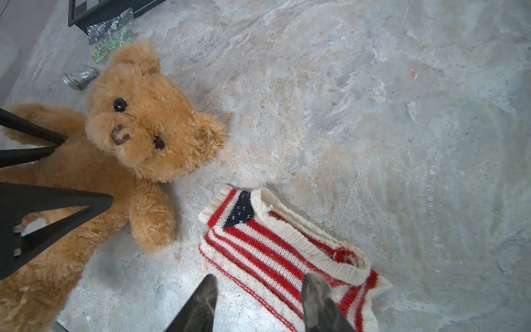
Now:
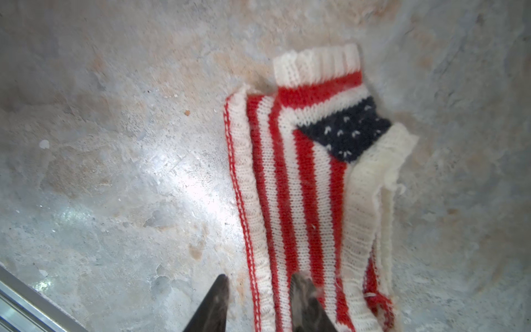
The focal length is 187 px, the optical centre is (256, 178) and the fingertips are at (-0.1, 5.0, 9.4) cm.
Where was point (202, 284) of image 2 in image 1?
[184, 279]
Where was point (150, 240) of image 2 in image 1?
[152, 260]
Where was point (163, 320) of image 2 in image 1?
[163, 325]
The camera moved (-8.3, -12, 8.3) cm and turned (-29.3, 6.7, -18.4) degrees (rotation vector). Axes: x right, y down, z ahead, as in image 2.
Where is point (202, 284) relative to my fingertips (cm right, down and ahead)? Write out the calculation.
Match in image 1: (184, 279)
Lens distortion: small
Without the rotation = (184, 279) rotated by (29.3, -6.7, 18.4) degrees = (154, 150)
Disparity in y = 150 - 284 = -134 px
Pixels from centre = 150 - 178 = -28 px
Depth = (focal length · move down - pixels from centre · move ahead) / disparity = (187 · (-12) - (-28) · 8.3) / (-134) = (-2244 - (-232.4)) / (-134) = -2011.6 / (-134) = 15.0 cm
Right of the camera ≈ -4.3 cm
Down from the camera ≈ 7.9 cm
Offset = (right, down, depth) - fingertips = (-4.3, 7.9, 15.0) - (-0.1, 5.0, 9.4) = (-4.2, 2.9, 5.6) cm
Between the fingers? no
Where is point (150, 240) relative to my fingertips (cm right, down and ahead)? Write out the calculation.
Match in image 1: (152, 260)
Lens distortion: small
Without the rotation = (152, 260) rotated by (29.3, -6.7, 18.4) degrees = (120, 122)
Disparity in y = 122 - 240 = -118 px
Pixels from centre = 122 - 178 = -56 px
Depth = (focal length · move down - pixels from centre · move ahead) / disparity = (187 · (-12) - (-56) · 8.3) / (-118) = (-2244 - (-464.8)) / (-118) = -1779.2 / (-118) = 15.1 cm
Right of the camera ≈ -8.5 cm
Down from the camera ≈ 4.6 cm
Offset = (right, down, depth) - fingertips = (-8.5, 4.6, 15.1) - (-0.1, 5.0, 9.4) = (-8.4, -0.4, 5.7) cm
Between the fingers? no
